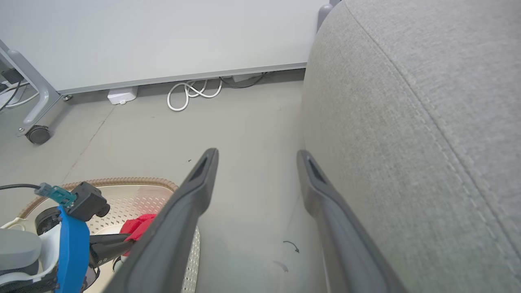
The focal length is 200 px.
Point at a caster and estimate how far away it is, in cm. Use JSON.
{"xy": [37, 134], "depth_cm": 60.8}
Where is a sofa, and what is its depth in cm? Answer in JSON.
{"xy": [406, 101], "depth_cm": 13.4}
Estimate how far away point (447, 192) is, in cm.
9.7
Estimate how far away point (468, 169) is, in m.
0.09
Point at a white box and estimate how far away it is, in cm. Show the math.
Position in the image: (122, 96)
Opposite edges: (107, 97), (136, 94)
Size in the image = sqrt((136 - 107)^2 + (97 - 94)^2) = 29 px
Physical size ≈ 9.9 cm
Depth = focal length * physical size / size in the image = 200 * 9.9 / 29 = 68.3 cm
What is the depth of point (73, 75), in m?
0.64
